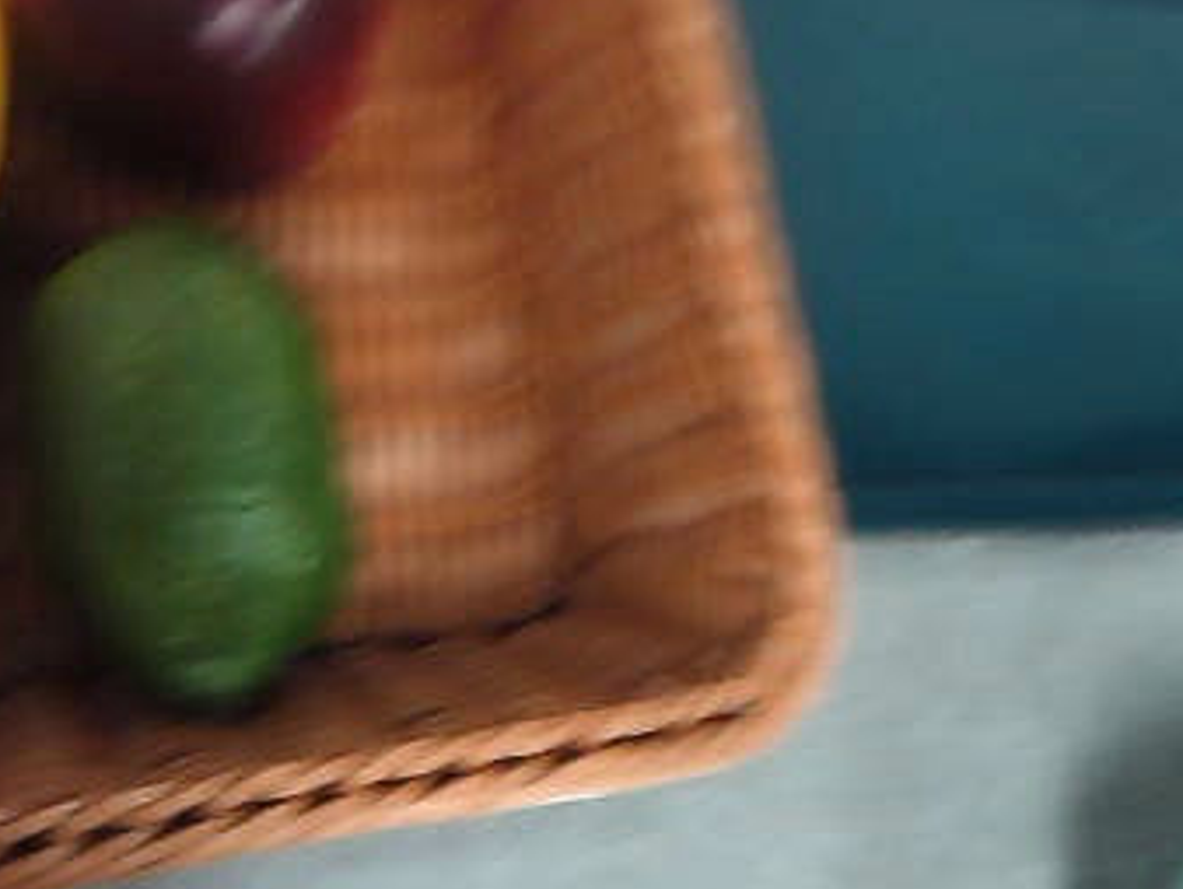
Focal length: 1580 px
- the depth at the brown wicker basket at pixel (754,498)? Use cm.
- 29.5 cm.
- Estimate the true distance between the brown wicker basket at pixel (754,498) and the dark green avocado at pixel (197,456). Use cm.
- 9.8 cm.
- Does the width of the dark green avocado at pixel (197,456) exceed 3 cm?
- Yes.
